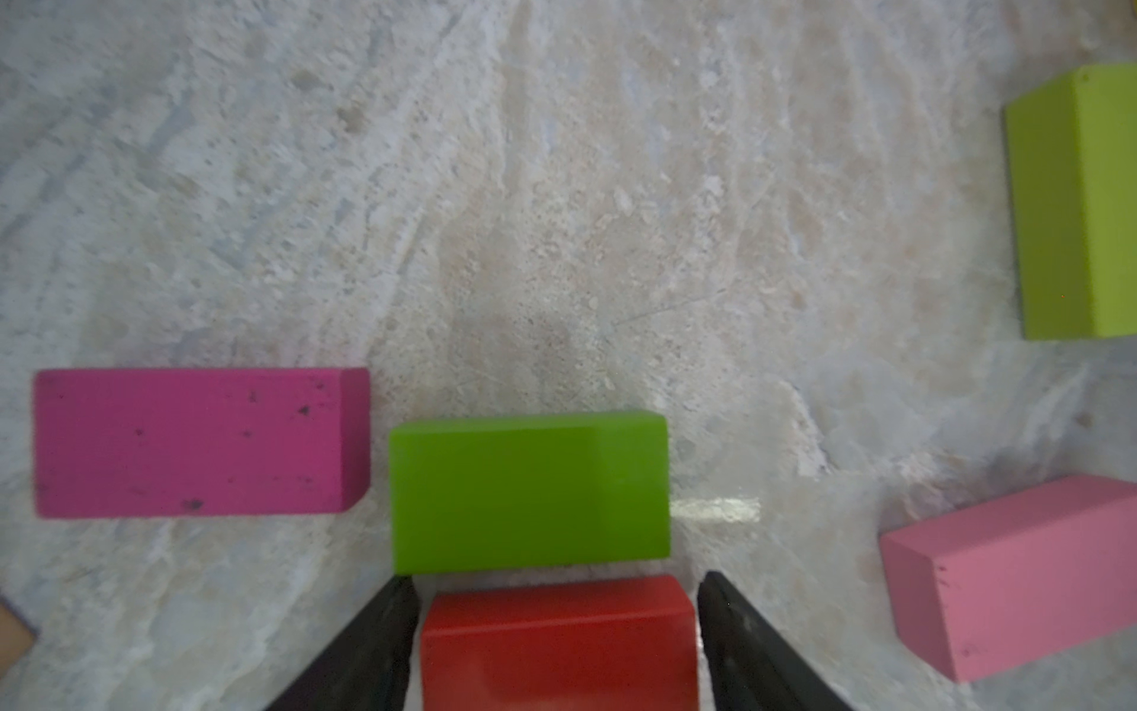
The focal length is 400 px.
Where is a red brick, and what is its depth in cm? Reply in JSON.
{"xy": [557, 643], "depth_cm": 8.6}
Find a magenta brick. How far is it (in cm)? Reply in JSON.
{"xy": [191, 443], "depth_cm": 8.1}
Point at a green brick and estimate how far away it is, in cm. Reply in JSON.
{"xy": [529, 492], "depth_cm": 8.5}
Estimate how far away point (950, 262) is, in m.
0.107
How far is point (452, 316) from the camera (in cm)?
9.8
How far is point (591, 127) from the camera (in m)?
0.100
